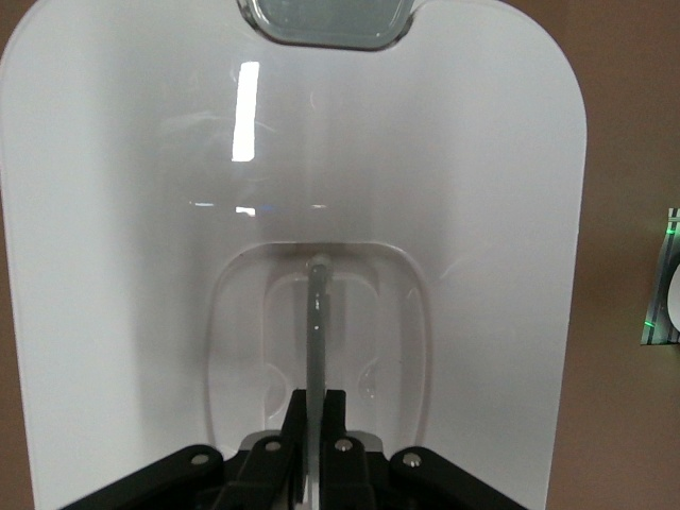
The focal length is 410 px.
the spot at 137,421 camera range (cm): 17.5
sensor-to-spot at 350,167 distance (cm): 17.1
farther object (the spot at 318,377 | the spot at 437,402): spot at 437,402
